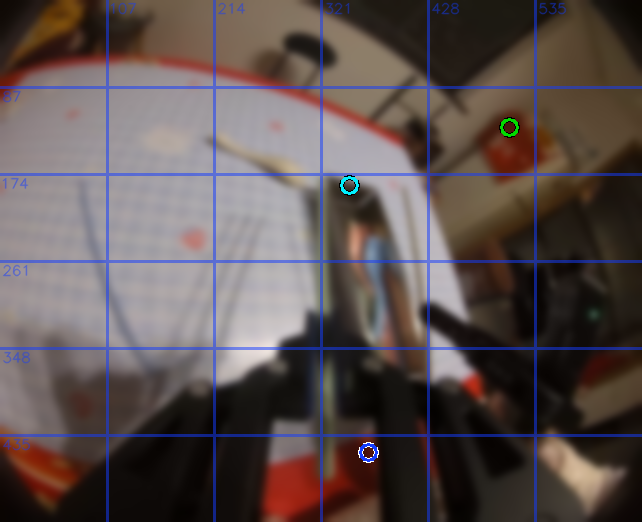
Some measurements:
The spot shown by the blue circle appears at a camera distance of 0.221 meters.
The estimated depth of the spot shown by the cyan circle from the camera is 0.335 meters.
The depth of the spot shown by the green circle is 1.186 meters.
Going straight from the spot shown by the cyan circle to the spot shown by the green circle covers 1.754 meters.
